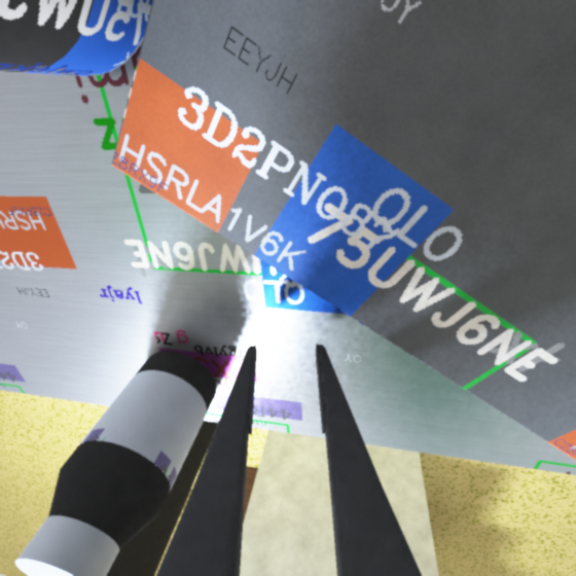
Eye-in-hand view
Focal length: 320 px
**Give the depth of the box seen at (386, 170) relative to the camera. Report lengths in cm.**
8.7 centimeters.

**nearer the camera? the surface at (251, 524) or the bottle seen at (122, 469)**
The bottle seen at (122, 469).

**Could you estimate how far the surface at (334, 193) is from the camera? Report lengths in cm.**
9.3 centimeters.

